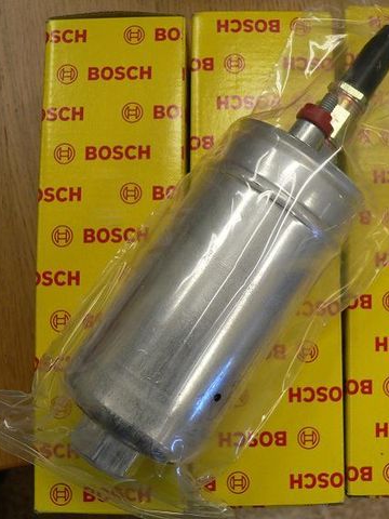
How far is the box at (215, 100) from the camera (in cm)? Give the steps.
Edge pixels: (252, 12), (280, 504)
Actual size ~ 24.4 cm
Apparent size = sqrt((280 - 252)**2 + (504 - 12)**2) = 493 px
Focal length ~ 720 px
Distance = focal length * actual size / apparent size = 720 * 24.4 / 493 = 35.6 cm
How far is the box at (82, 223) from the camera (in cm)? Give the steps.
Edge pixels: (116, 12), (104, 511)
Actual size ~ 24.5 cm
Apparent size = sqrt((116 - 104)**2 + (511 - 12)**2) = 499 px
Distance = focal length * actual size / apparent size = 720 * 24.5 / 499 = 35.4 cm
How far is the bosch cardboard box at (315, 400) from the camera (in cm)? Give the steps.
Edge pixels: (253, 12), (281, 504)
Actual size ~ 24.4 cm
Apparent size = sqrt((281 - 253)**2 + (504 - 12)**2) = 493 px
Distance = focal length * actual size / apparent size = 720 * 24.4 / 493 = 35.6 cm
